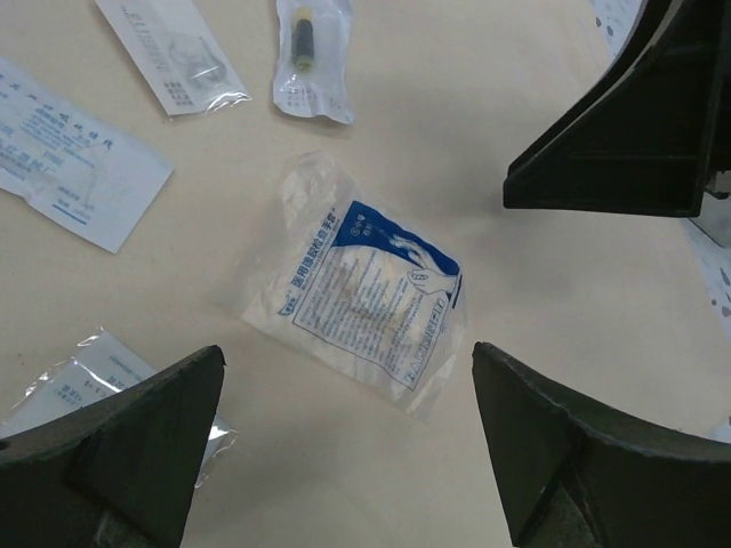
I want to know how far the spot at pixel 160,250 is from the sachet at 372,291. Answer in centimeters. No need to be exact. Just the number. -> 11
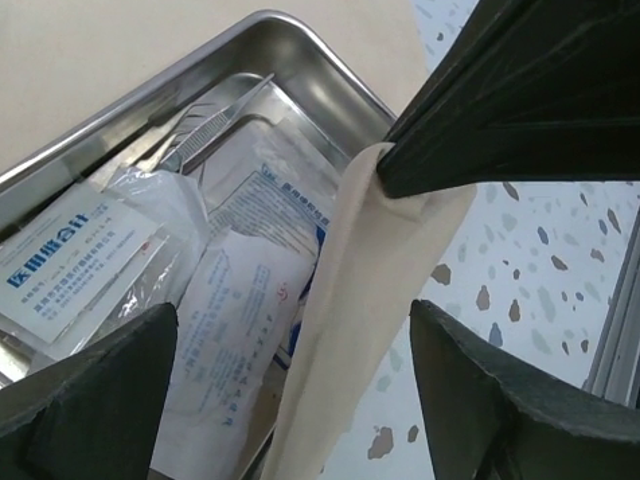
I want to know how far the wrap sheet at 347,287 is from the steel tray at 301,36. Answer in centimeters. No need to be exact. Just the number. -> 20
